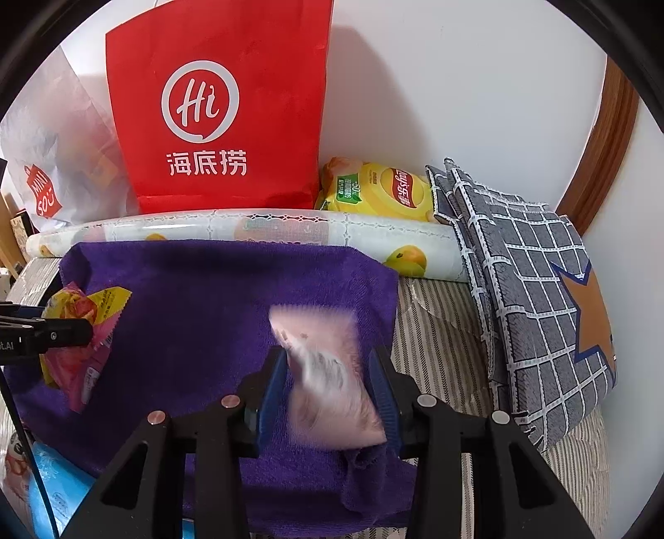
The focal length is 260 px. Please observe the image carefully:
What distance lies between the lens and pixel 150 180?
21.9 cm

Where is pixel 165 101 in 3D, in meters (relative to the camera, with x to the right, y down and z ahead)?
(-0.150, -0.173, 0.152)

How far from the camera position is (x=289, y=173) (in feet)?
0.712

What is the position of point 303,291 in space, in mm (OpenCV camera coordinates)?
(-21, 2, 215)

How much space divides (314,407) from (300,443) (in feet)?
0.190

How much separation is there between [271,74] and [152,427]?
0.742 feet

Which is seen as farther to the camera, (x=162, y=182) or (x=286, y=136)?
(x=162, y=182)

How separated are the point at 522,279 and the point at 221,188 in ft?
1.054

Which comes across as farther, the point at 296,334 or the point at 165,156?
the point at 165,156

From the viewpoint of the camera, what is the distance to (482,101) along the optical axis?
22.4 cm

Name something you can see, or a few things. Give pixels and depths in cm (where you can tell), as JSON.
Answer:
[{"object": "pale pink packet", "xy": [327, 382], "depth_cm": 10.0}, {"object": "blue packet", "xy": [53, 489]}, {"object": "yellow chips bag", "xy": [382, 191], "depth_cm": 28.0}]

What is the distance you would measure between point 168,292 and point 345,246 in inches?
6.54

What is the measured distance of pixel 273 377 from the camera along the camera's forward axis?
89 millimetres

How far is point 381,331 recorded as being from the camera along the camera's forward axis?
7.14 inches

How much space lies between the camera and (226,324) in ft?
0.627

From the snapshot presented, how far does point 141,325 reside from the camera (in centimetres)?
17.6

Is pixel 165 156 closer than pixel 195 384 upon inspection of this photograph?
No

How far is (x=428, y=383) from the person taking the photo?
0.598 ft
